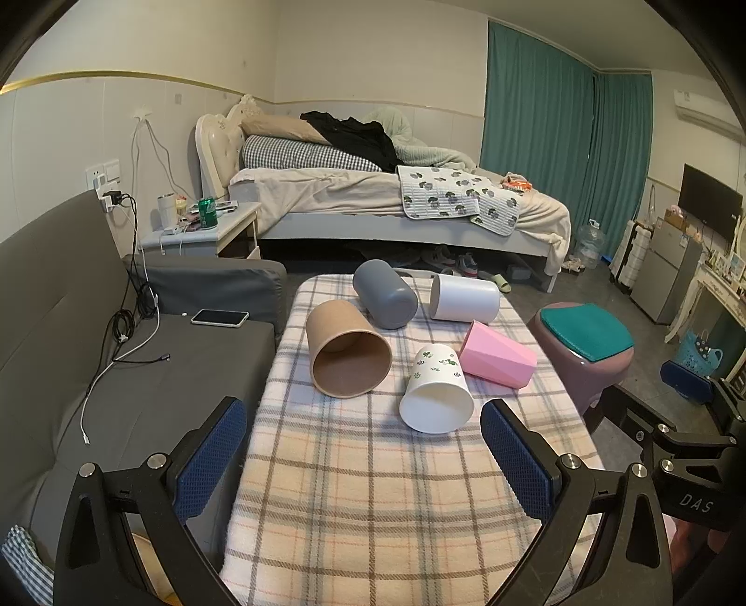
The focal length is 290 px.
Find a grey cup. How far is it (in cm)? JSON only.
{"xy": [392, 304], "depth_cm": 39.4}
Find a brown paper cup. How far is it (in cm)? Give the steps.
Pixel: (350, 358)
Opposite edges: (344, 300), (354, 396)
Size in pixels = sqrt((354 - 344)^2 + (396 - 300)^2) = 97 px
Actual size: about 11.2 cm
Depth = focal length * actual size / size in pixels = 290 * 11.2 / 97 = 33.5 cm
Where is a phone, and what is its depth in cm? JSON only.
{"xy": [205, 316], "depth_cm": 74.4}
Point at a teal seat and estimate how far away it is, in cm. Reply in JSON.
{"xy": [586, 329], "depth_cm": 52.0}
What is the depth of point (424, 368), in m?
0.283
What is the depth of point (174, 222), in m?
0.940
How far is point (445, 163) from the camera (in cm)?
154.6
